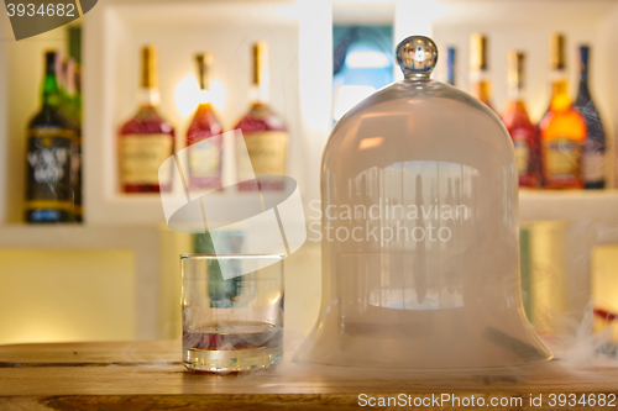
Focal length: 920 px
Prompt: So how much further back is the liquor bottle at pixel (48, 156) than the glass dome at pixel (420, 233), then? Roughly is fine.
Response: 97 centimeters.

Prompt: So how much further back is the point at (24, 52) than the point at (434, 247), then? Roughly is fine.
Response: 106 centimeters.

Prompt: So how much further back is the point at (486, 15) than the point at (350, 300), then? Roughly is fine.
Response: 87 centimeters.

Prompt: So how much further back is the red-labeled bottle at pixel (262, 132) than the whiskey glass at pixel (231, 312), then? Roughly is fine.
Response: 87 centimeters.

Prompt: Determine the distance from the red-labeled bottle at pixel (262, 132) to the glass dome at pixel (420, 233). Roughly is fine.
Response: 92 centimeters.

